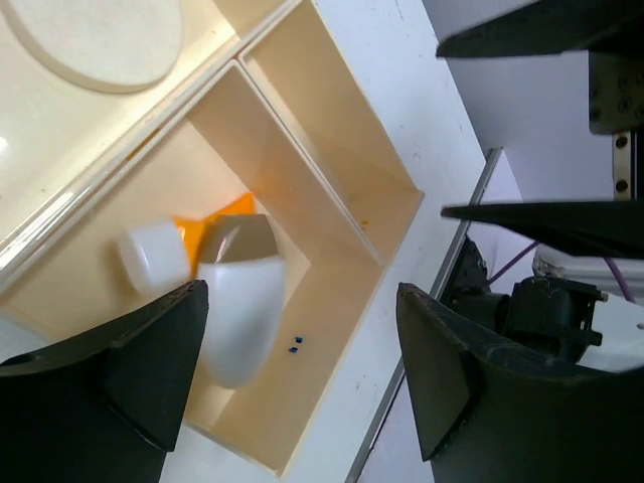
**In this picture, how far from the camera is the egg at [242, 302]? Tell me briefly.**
The depth is 209 millimeters.

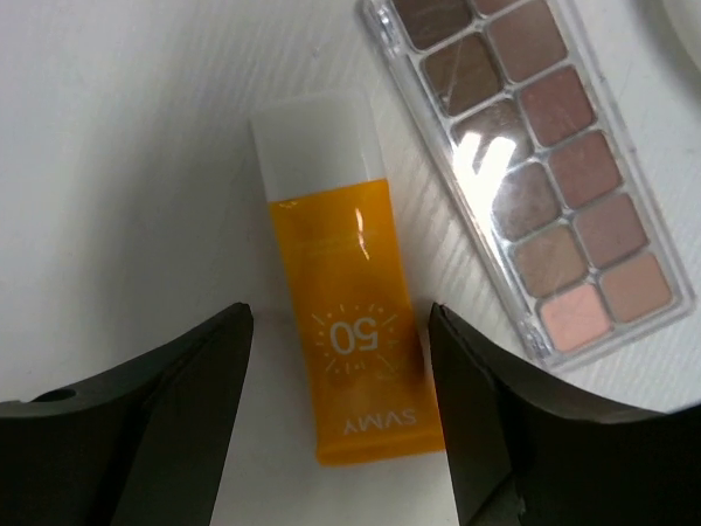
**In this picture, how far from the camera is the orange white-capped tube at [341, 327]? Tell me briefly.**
The depth is 132 millimeters.

